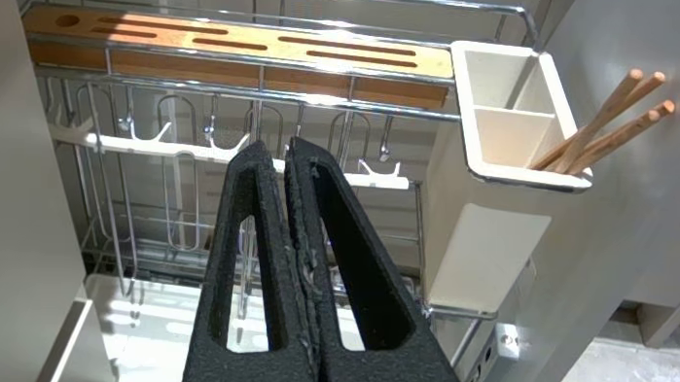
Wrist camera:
**Question:** Please tell me the depth of the surface at (404, 85) as seen from the camera. Give it in cm.
**Answer:** Around 51.4 cm

**Question:** How far into the scene is the surface at (231, 89), counting from the camera? Give it in cm.
**Answer:** Around 51.9 cm

**Question:** Between the surface at (216, 138) and the surface at (670, 331), how far is it? Give it in cm.
**Answer:** Around 78.3 cm

**Question:** From the camera's point of view, is the surface at (19, 96) or the surface at (175, 4) farther away?
**Answer:** The surface at (175, 4)

**Question:** How much distance separates the camera from the surface at (670, 331)? Give it in cm.
**Answer:** Around 100.3 cm

**Question:** what is distance of the surface at (216, 138) to the camera
Give it in cm.
**Answer:** Around 53.8 cm

**Question:** Is the surface at (94, 115) less than 40 cm from the camera?
**Answer:** No

